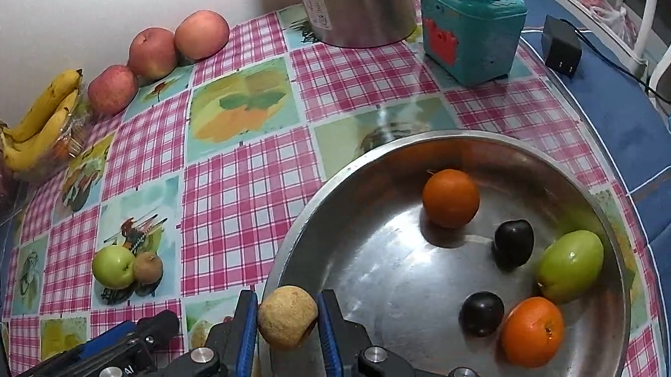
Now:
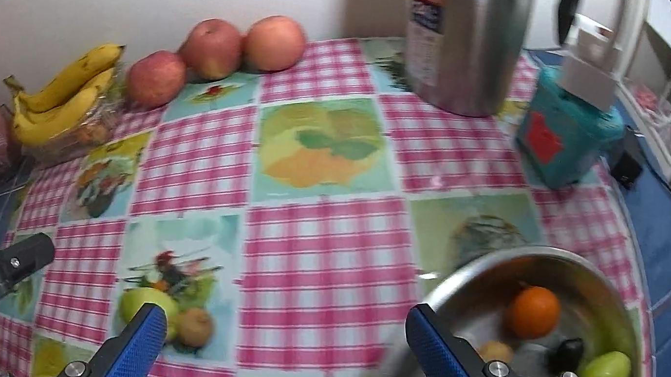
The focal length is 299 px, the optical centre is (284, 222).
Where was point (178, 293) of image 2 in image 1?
[137, 248]
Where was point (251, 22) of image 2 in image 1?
[179, 22]
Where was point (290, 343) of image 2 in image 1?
[220, 266]
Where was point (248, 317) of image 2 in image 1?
[187, 253]
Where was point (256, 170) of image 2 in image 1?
[188, 138]
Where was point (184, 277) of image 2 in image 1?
[141, 235]
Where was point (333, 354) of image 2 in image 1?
[254, 268]
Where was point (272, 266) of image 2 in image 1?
[204, 207]
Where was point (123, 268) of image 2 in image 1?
[100, 243]
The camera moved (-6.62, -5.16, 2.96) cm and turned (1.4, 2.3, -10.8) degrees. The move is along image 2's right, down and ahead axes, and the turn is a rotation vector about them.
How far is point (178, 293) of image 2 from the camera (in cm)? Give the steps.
Match in image 1: (137, 248)
Lens distortion: too large to triangulate
Depth by eye ≈ 21.7 cm
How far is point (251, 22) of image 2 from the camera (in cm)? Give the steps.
Match in image 1: (179, 22)
Lens distortion: too large to triangulate
Depth by eye ≈ 32.5 cm
